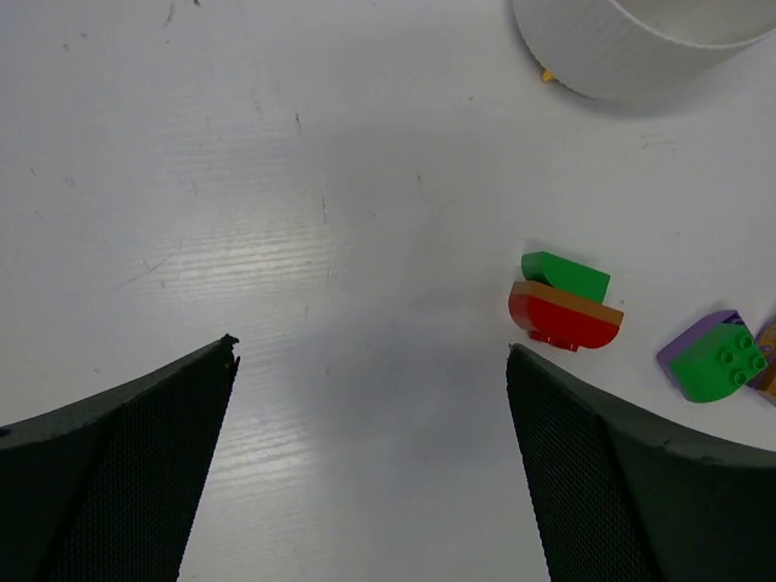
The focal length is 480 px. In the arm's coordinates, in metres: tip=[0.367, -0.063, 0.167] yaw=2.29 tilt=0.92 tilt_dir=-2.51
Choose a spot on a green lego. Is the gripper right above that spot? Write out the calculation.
Green lego: pixel (551, 269)
Going straight down, the gripper lands at: (351, 330)
Error right in the picture ≈ 0.120 m
Error up in the picture ≈ 0.040 m
Picture right, in the arm's axes = (cos(yaw), sin(yaw)) = (cos(2.29), sin(2.29)) = (-0.659, 0.752)
Picture up, in the arm's axes = (-sin(yaw), cos(yaw)) = (-0.752, -0.659)
Move = error right × picture right + error up × picture up = 0.120 × (-0.659, 0.752) + 0.040 × (-0.752, -0.659) = (-0.109, 0.064) m
Target = tip + move = (0.367, -0.063) + (-0.109, 0.064) = (0.258, 0.001) m
Distance to move = √((-0.109)² + 0.064²) = 0.126 m
Lined up (within 0.02 m)? 0.126 ≥ 0.02, so no
